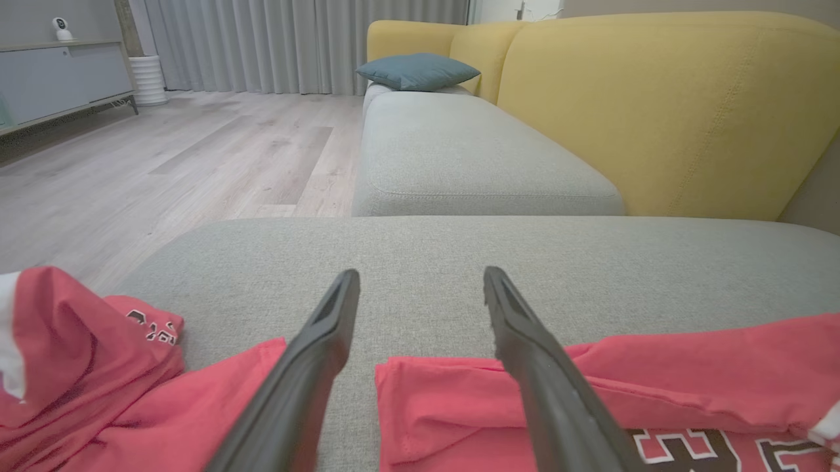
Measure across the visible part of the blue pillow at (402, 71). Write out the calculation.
Actual size ≈ 66.2 cm
Edges: (356, 70), (480, 74)
Size in pixels = √((480 - 356)² + (74 - 70)²) = 124 px
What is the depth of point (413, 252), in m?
0.356
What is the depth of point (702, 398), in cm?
18.3
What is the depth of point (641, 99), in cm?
66.9
